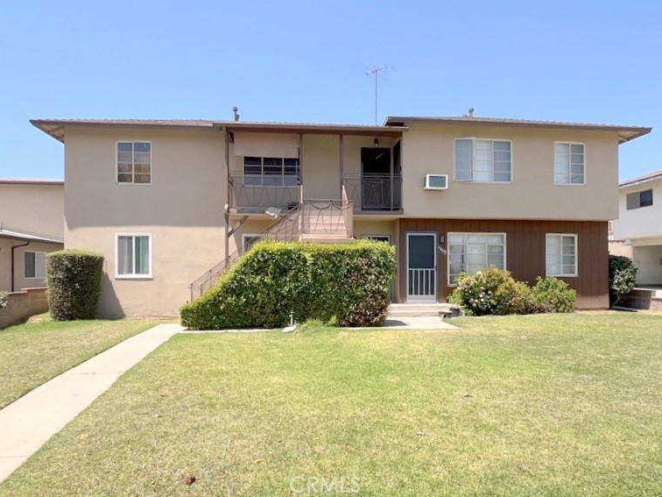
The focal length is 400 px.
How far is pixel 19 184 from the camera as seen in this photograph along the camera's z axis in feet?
62.0

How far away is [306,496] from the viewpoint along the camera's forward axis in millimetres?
2959

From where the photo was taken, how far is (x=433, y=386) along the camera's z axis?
5.40 m

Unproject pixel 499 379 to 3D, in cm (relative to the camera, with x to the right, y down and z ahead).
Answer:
(239, 185, 570)

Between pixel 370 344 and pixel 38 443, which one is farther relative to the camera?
pixel 370 344

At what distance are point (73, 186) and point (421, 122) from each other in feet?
38.7

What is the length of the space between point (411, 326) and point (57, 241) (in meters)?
16.6

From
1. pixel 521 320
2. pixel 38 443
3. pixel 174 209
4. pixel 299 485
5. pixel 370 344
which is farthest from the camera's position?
pixel 174 209

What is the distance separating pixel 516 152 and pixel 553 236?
136 inches

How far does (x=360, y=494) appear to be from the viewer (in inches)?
117

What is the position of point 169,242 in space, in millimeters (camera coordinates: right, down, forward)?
(-5490, -209, 13694)

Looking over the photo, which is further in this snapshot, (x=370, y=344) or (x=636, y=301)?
(x=636, y=301)

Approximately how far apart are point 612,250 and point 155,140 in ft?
86.8

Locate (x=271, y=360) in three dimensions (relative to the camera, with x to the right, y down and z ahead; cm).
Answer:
(-101, 192, 689)

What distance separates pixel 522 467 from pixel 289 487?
6.27 feet

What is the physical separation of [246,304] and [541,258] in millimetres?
10799

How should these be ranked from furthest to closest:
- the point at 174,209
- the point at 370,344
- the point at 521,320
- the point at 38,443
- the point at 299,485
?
1. the point at 174,209
2. the point at 521,320
3. the point at 370,344
4. the point at 38,443
5. the point at 299,485

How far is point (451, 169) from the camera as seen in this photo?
548 inches

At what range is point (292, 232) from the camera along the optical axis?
12.5 meters

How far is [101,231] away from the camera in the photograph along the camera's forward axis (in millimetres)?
13486

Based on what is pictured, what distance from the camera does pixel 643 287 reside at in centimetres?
2185

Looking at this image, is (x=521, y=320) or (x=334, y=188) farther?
(x=334, y=188)

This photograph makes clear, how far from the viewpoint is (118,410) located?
4.69m
